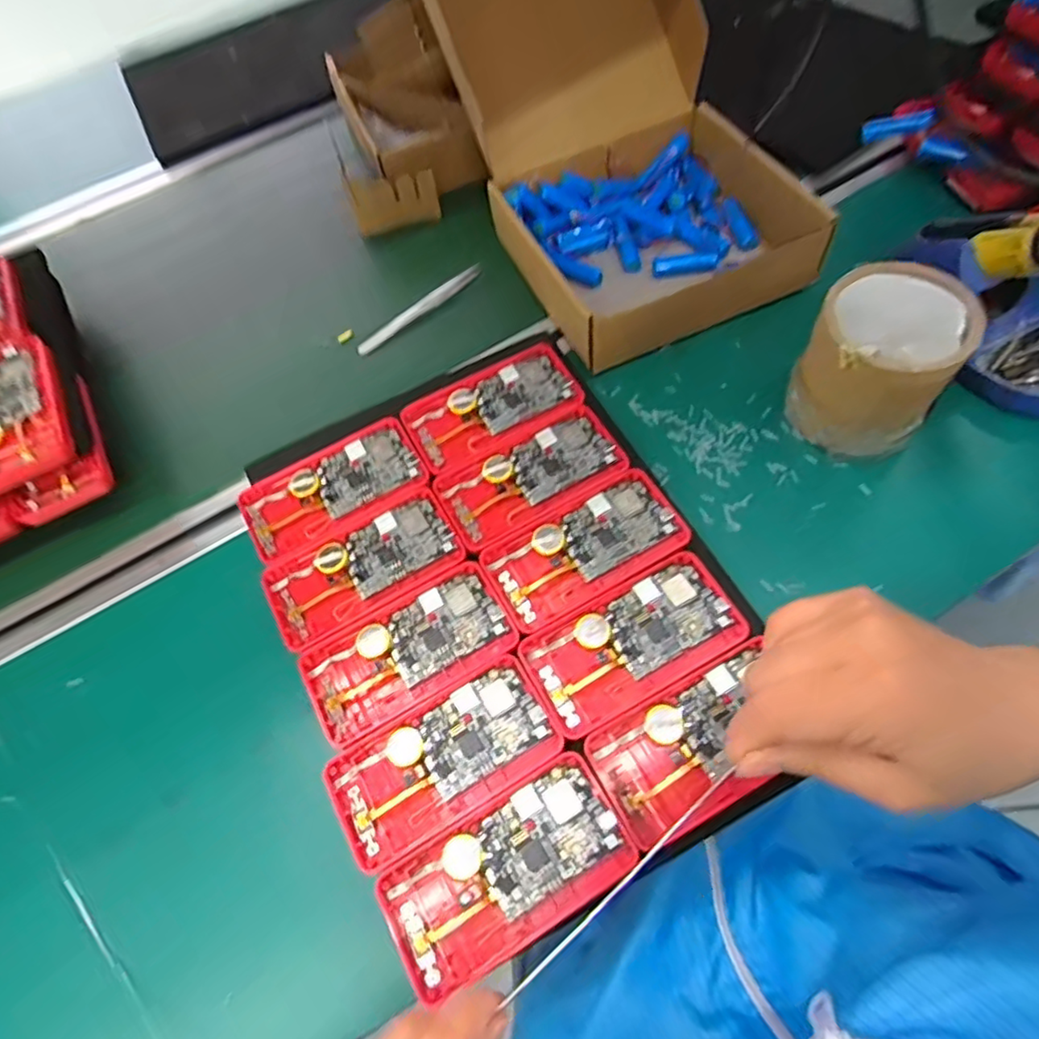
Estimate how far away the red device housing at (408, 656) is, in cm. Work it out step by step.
Edges: (312, 707), (500, 595)
Actual size ≈ 12.9 cm
Apparent size = √((500 - 312)² + (707 - 595)²) = 219 px
Focal length ≈ 610 px
Distance from the camera = focal length · actual size / apparent size = 610 · 12.9 / 219 = 35.9 cm
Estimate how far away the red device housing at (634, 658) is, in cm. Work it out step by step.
Edges: (543, 695), (722, 588)
Actual size ≈ 12.0 cm
Apparent size = √((722 - 543)² + (695 - 588)²) = 209 px
Distance from the camera = focal length · actual size / apparent size = 610 · 12.0 / 209 = 35.0 cm
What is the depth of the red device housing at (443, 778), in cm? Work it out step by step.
Edges: (339, 822), (543, 702)
Actual size ≈ 12.8 cm
Apparent size = √((543 - 339)² + (822 - 702)²) = 237 px
Distance from the camera = focal length · actual size / apparent size = 610 · 12.8 / 237 = 32.9 cm
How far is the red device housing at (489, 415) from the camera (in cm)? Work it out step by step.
Edges: (415, 445), (566, 366)
Actual size ≈ 12.3 cm
Apparent size = √((566 - 415)² + (445 - 366)²) = 170 px
Distance from the camera = focal length · actual size / apparent size = 610 · 12.3 / 170 = 44.1 cm
